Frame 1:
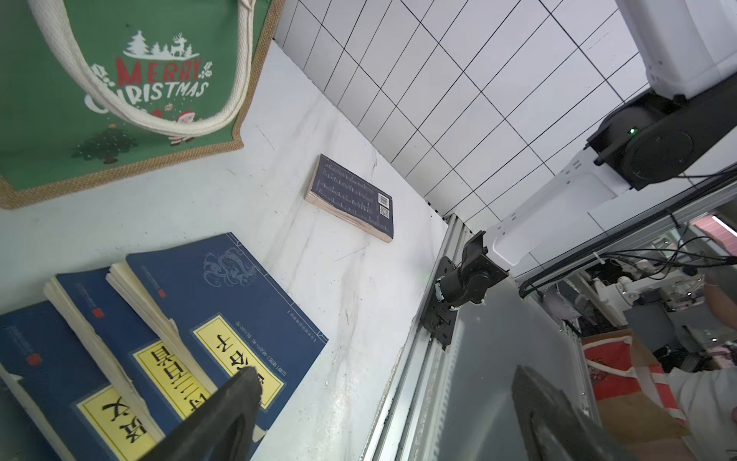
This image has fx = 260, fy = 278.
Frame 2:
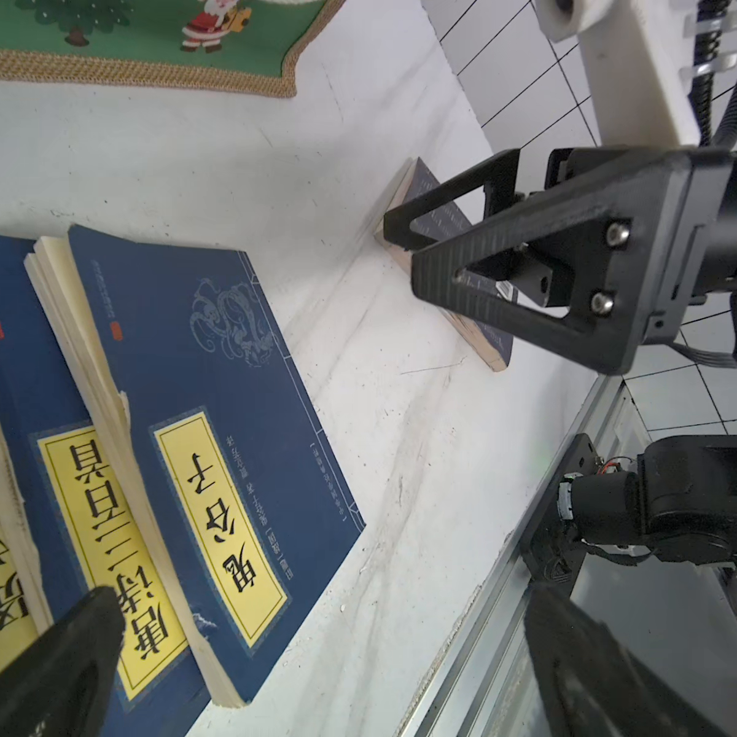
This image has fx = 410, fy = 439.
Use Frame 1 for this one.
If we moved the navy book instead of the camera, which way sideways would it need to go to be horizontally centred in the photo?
right
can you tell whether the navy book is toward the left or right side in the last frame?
left
